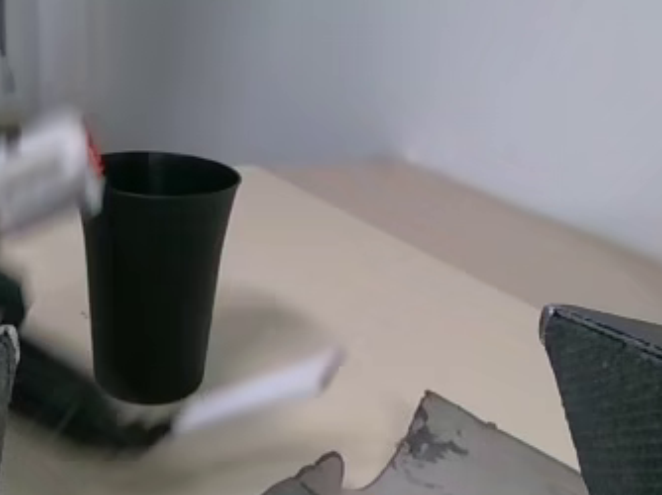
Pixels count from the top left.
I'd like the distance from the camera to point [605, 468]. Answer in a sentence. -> The distance between the lens and point [605, 468] is 9 cm.
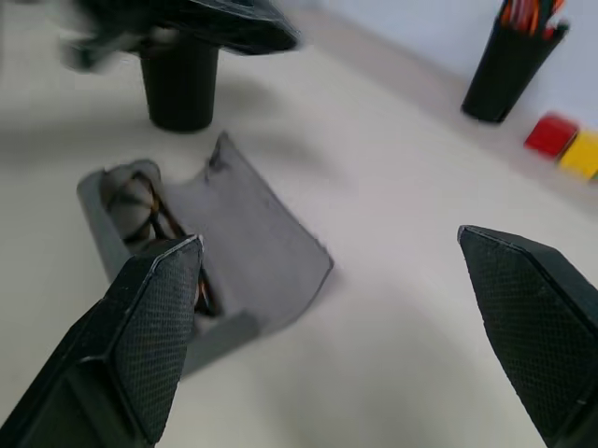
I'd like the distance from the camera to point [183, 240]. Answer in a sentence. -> The distance between the lens and point [183, 240] is 9 cm.
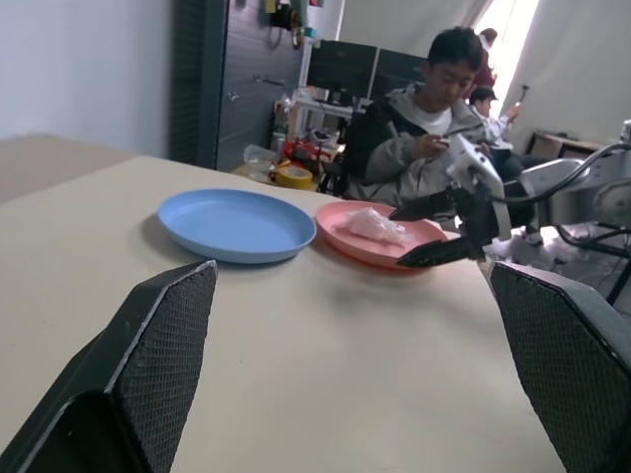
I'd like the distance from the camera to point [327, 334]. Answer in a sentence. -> The distance between the lens and point [327, 334] is 36 cm.
